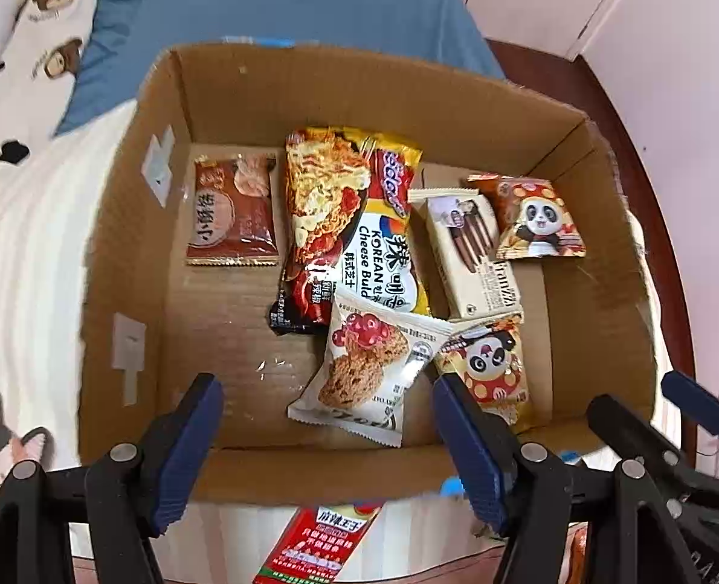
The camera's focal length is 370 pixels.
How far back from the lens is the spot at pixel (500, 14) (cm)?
approximately 158.9 cm
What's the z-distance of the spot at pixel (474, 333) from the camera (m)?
approximately 0.262 m
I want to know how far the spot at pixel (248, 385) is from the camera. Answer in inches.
approximately 9.5 in
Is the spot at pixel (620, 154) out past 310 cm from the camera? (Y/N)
N
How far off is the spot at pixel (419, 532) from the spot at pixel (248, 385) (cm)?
approximately 18.2 cm
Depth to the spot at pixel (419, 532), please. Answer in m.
approximately 0.249 m
